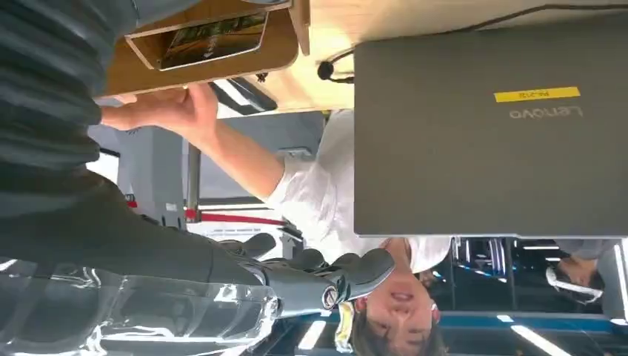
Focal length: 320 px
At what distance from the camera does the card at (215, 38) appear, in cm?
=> 17.3 centimetres
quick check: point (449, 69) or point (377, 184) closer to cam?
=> point (377, 184)
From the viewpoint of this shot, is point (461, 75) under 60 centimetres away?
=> yes
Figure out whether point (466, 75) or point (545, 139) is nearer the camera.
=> point (545, 139)
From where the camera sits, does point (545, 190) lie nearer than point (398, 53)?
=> yes
